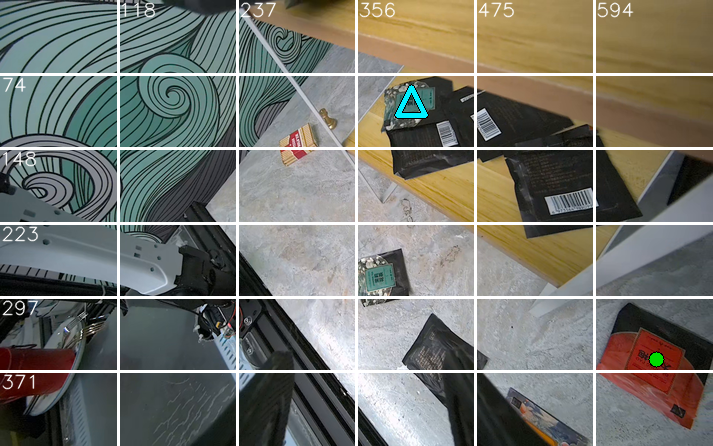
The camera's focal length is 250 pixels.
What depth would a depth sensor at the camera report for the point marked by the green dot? 27.3 centimeters
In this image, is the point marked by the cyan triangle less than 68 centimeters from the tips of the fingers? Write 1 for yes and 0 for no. 1
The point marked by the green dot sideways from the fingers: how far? 31.9 centimeters to the right
